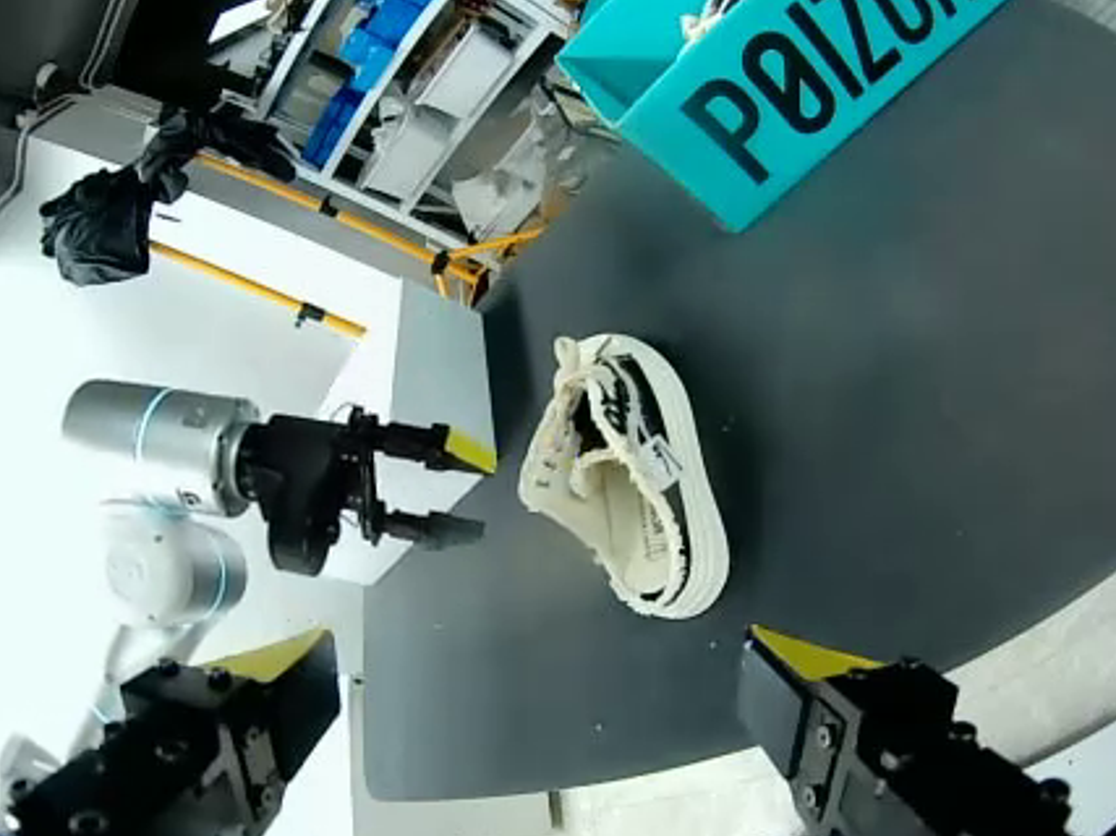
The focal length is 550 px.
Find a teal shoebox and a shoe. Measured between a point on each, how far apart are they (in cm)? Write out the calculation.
Teal shoebox: pixel (714, 124), depth ≈ 35.1 cm
Shoe: pixel (639, 523), depth ≈ 38.6 cm
Offset across the image ≈ 30.6 cm
Depth offset = 38.6 - 35.1 = 3.5 cm
Distance = √(offset across the image² + depth offset²) = √(30.6² + 3.5²) = 30.8 cm
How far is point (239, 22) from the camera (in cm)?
301.6
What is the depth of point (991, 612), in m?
0.206
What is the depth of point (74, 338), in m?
1.381
